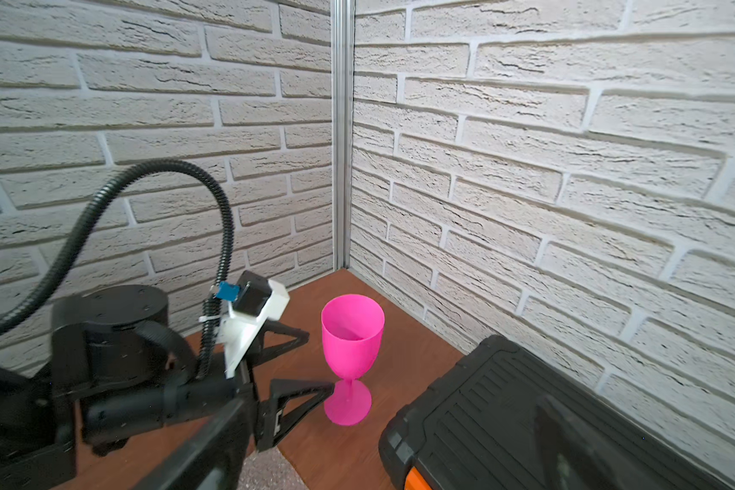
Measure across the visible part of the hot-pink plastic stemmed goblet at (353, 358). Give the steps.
Real size ≈ 18.4 cm
Edge pixels: (353, 294), (353, 424)
Apparent size = 424 - 294 = 130 px
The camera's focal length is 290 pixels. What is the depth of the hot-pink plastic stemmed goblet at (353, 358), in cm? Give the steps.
Distance from the camera = focal length · real size / apparent size = 290 · 18.4 / 130 = 41.0 cm
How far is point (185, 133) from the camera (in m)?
0.48
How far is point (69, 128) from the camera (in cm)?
38.6
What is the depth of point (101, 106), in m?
0.40
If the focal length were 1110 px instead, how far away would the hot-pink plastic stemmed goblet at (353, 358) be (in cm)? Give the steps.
Distance from the camera = focal length · real size / apparent size = 1110 · 18.4 / 130 = 157.1 cm
